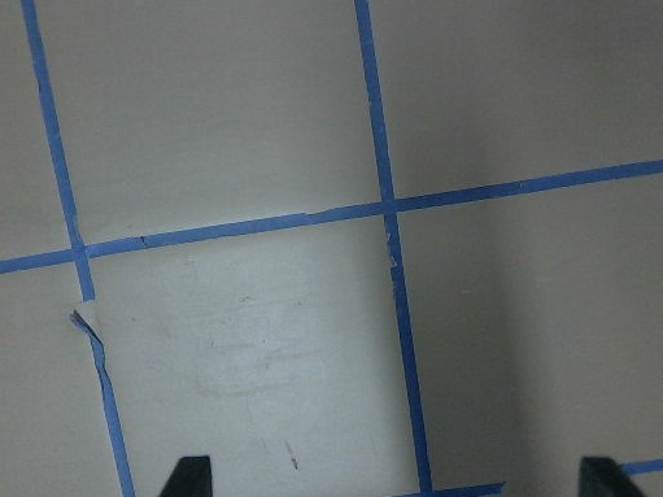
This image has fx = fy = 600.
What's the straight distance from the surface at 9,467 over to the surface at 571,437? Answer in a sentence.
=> I'd say 459 mm.
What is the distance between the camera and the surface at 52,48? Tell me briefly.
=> Depth: 450 mm.
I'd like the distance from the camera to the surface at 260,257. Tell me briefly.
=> 468 mm from the camera.
